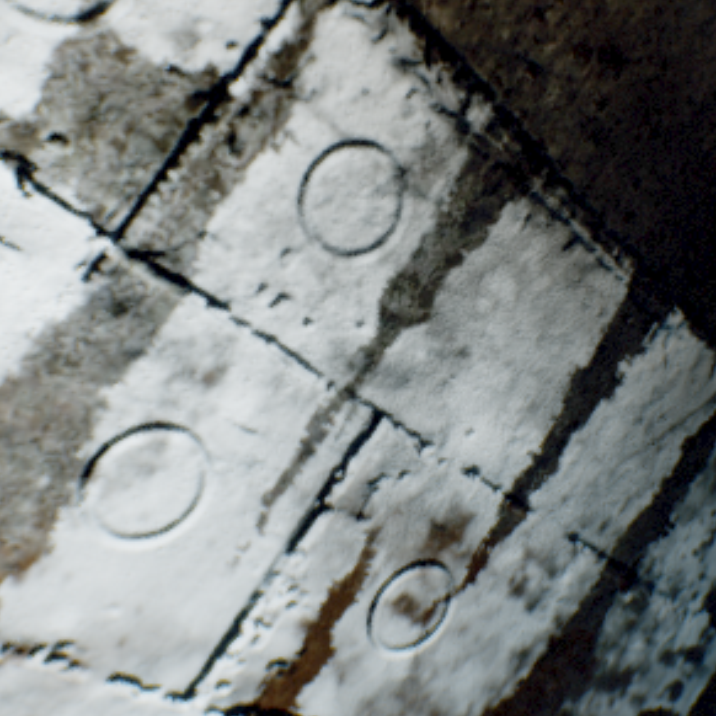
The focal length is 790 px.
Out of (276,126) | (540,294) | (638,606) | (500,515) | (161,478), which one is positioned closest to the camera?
(276,126)

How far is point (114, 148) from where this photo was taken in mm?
640

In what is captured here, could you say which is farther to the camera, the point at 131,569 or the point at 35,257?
the point at 131,569

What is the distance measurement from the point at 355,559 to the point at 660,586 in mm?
546

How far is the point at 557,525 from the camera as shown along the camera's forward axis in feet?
3.39

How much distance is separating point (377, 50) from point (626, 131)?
34 centimetres

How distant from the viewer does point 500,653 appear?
1.05m

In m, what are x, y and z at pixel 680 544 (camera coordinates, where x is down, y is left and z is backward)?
(0.27, -0.48, -1.17)

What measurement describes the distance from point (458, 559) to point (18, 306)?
1.90 feet

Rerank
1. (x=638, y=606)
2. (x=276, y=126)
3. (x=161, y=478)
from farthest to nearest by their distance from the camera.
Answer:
(x=638, y=606), (x=161, y=478), (x=276, y=126)

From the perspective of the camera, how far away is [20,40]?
0.58 meters

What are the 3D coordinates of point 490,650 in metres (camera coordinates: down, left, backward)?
(0.37, -0.17, -1.04)

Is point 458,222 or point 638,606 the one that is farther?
point 638,606

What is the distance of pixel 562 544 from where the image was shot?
1048 millimetres

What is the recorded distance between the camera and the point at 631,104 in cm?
87

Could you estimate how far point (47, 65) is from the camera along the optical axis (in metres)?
0.60

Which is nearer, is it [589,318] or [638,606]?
[589,318]

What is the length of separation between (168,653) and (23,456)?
0.26 meters

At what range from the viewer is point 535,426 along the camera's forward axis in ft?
3.15

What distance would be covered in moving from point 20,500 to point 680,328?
81 cm

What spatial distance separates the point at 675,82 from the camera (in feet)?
2.92

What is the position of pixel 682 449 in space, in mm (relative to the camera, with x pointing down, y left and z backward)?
(124, -463, -1112)

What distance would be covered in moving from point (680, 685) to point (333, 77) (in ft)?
3.62
